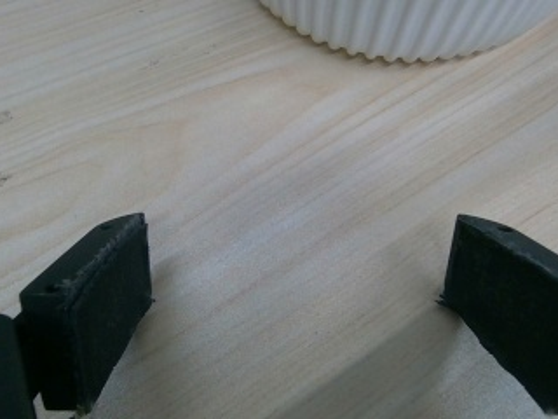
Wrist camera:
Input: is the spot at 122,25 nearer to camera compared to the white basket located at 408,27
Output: No.
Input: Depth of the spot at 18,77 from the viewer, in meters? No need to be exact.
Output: 0.15
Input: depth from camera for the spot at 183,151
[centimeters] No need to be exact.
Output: 13
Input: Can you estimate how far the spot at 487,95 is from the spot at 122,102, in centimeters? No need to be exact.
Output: 14
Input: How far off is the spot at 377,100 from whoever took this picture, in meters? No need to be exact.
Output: 0.14
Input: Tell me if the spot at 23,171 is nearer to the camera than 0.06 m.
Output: No.
